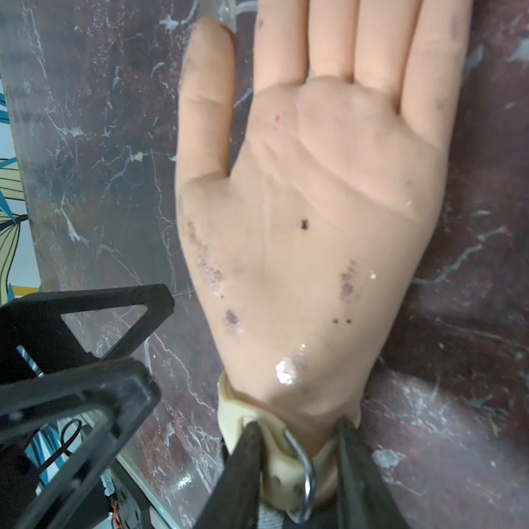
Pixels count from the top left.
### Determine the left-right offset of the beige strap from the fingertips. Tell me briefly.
Around 1.5 centimetres left.

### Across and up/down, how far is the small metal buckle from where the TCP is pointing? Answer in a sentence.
Move 0.0 centimetres right and 0.6 centimetres down.

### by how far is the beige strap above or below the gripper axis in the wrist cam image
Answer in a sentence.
Shift 0.9 centimetres up to line up.

